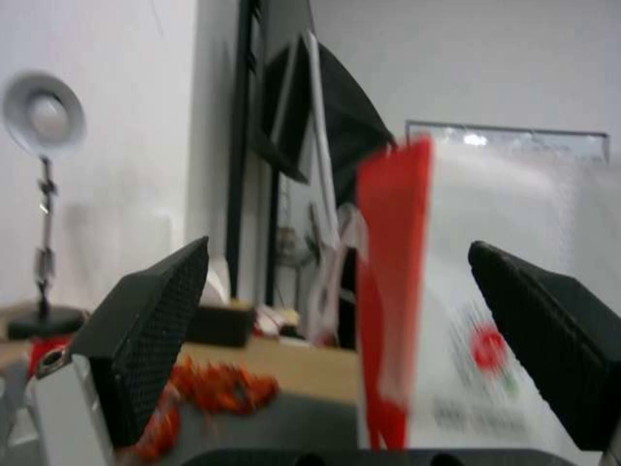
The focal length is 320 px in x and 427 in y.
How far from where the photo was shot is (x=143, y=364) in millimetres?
81

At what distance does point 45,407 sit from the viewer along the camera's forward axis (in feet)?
0.20

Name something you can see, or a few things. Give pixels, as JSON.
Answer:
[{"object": "white takeout bag", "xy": [489, 324]}]

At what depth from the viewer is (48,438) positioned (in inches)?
2.35

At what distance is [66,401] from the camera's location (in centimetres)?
6.4

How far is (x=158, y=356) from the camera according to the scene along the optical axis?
8.8 cm

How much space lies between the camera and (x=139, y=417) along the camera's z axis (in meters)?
0.08

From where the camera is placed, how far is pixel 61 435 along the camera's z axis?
61 millimetres
